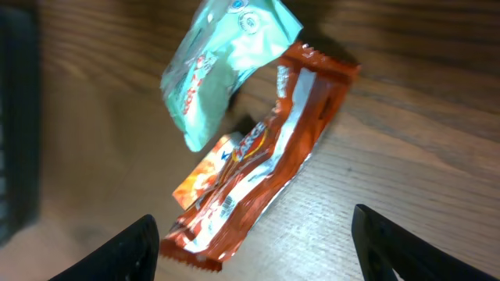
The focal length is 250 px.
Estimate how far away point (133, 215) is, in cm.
28.2
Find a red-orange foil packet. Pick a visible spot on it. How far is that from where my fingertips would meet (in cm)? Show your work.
Where the fingertips would meet: pixel (247, 232), depth ≈ 9.5 cm
Red-orange foil packet: pixel (201, 241), depth ≈ 16.9 cm
Ahead = object depth − fingertip depth = 16.9 − 9.5 = 7.4 cm
Right of the fingertips ≈ -3.0 cm
Down from the fingertips ≈ 3.3 cm
Total distance = √(ahead² + right² + down²) = √(7.4² + (-3.0)² + 3.3²) = 8.6 cm
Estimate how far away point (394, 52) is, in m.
0.150
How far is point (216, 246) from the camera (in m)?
0.169
